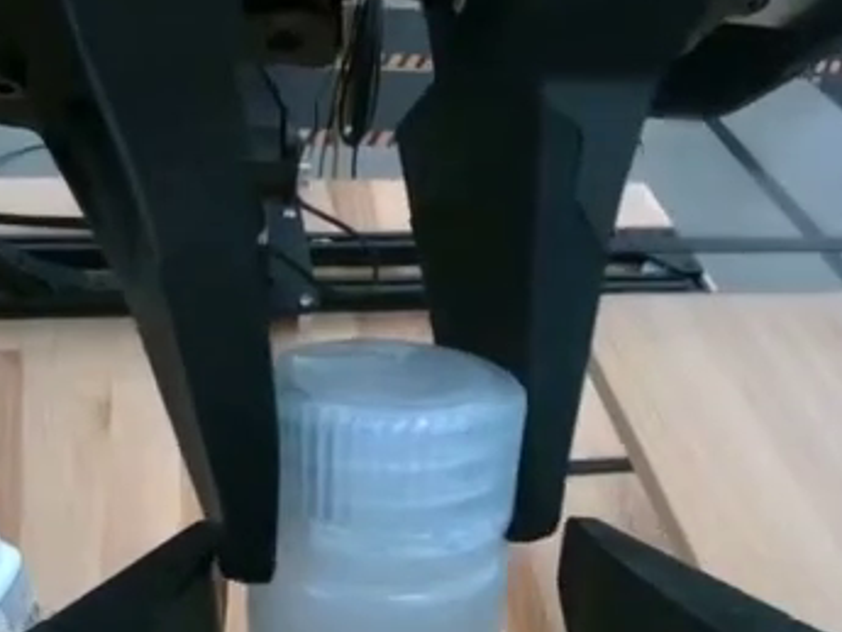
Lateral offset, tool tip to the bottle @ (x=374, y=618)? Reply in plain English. To be in line with the bottle @ (x=374, y=618), the fingertips should slide 0.5 cm to the left.
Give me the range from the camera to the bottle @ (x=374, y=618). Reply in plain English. The z-distance from the camera to the bottle @ (x=374, y=618) is 9.1 cm.
